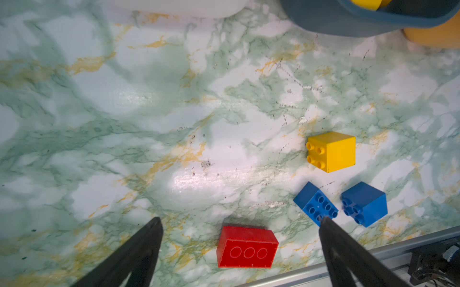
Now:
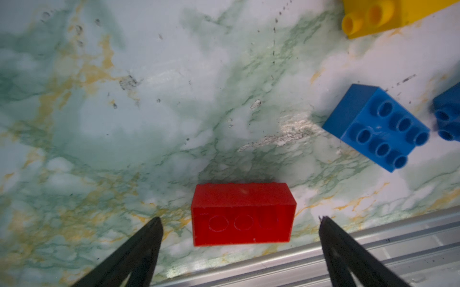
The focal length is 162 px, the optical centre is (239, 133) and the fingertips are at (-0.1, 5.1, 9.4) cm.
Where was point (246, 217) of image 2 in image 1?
[251, 249]
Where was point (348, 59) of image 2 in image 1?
[307, 170]
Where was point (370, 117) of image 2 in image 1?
[315, 201]
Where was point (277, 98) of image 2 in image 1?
[275, 183]
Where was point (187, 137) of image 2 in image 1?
[225, 196]
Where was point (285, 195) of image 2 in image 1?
[272, 237]
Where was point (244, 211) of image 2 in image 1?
[250, 245]
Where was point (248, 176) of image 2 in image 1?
[251, 224]
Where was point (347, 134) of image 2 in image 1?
[305, 208]
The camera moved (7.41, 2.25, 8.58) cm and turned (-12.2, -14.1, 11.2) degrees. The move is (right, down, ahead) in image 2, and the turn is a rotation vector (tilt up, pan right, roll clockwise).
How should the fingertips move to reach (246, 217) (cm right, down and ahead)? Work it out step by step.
Same point in image 1: (251, 249)
Lens distortion: small
With the camera's turn undone = (251, 249) rotated by (12.2, 14.1, -11.2) degrees = (307, 201)
Parallax in x = 307 − 246 = 61 px
Pixels from centre = 307 − 239 = 68 px
Depth = (focal length × move right − pixels from centre × move ahead) / parallax = (162 × 7.41 − 68 × 8.58) / 61 = (1200.42 − 583.44) / 61 = 616.98 / 61 = 10.1 cm
Right of the camera ≈ 0.4 cm
Down from the camera ≈ 5.0 cm
From the fingertips = (right, down, depth) − fingertips = (0.4, 5.0, 10.1) − (-0.1, 5.1, 9.4) = (0.5, -0.1, 0.7) cm
Between the fingers? maybe
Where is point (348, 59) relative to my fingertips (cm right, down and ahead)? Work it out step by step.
Same point in image 1: (307, 170)
Lens distortion: small, but non-square pixels can throw off triangulation
Depth by eye ≈ 9.7 cm
Right of the camera ≈ 6.5 cm
Down from the camera ≈ -4.2 cm
From the fingertips = (right, down, depth) − fingertips = (6.5, -4.2, 9.7) − (-0.1, 5.1, 9.4) = (6.6, -9.3, 0.3) cm
Between the fingers? no
